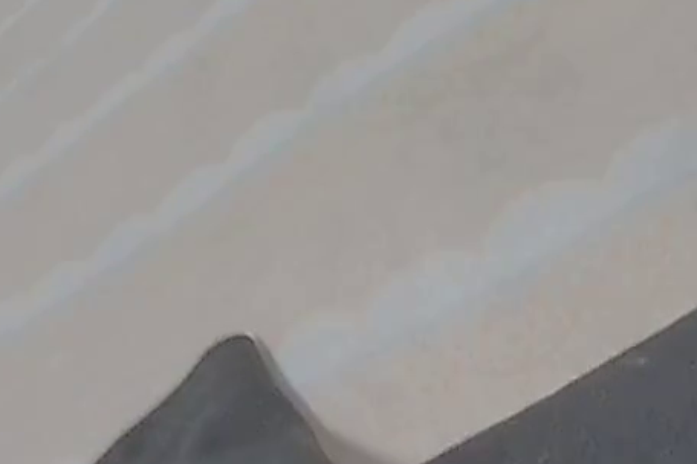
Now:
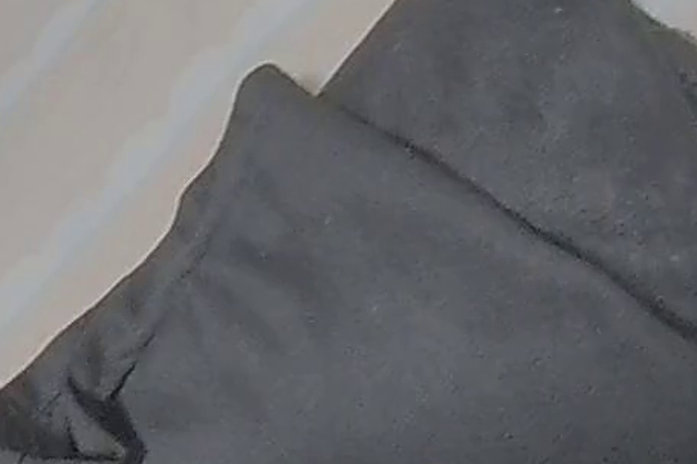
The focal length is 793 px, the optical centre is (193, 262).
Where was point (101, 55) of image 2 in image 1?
[221, 254]
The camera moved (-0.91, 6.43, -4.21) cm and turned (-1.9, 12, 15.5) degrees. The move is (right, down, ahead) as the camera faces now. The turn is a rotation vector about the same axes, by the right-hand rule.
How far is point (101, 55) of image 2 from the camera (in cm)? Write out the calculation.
Same point in image 1: (221, 254)
Lens distortion: small
Without the rotation = (221, 254) rotated by (1.9, -12, -15.5) degrees = (49, 243)
Disparity in y = 243 - 55 = 188 px
Pixels from centre = 243 - 262 = -19 px
Depth = (focal length · move down - pixels from centre · move ahead) / disparity = (793 · 6.43 - (-19) · (-4.21)) / 188 = (5098.99 - 79.99) / 188 = 5019 / 188 = 26.7 cm
